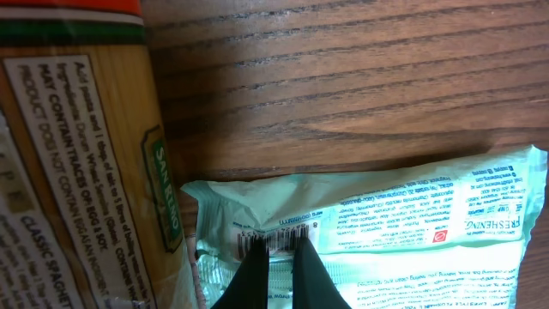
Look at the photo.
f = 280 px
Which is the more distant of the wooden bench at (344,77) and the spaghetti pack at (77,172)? wooden bench
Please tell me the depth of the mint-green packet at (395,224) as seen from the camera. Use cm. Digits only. 9.4
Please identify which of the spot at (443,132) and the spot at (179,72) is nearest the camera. spot at (179,72)
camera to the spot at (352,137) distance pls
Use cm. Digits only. 10.2
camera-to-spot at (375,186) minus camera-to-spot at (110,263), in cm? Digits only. 3.5
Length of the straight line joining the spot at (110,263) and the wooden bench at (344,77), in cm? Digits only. 8.4
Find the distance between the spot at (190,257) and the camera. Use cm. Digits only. 9.9
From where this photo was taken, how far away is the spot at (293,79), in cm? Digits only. 9.0
